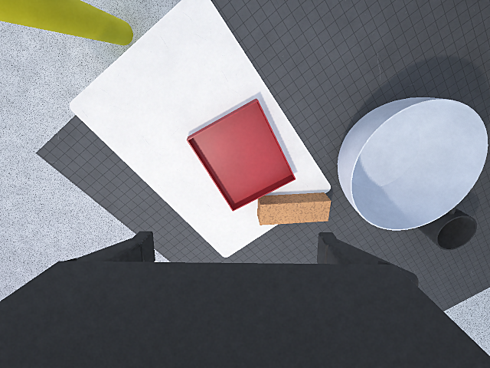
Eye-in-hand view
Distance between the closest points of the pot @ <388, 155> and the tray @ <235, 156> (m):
0.077 metres
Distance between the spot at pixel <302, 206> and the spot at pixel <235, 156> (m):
0.164 metres
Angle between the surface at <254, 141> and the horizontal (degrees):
0°
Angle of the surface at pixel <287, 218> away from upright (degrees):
90°
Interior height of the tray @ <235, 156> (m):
0.022 metres
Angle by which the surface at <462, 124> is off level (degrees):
83°
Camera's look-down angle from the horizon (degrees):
65°
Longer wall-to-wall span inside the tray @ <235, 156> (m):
0.162 metres
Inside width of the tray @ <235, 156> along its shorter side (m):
0.135 metres
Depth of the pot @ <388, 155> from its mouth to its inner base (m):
0.108 metres
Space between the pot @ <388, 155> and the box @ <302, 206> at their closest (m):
0.030 metres
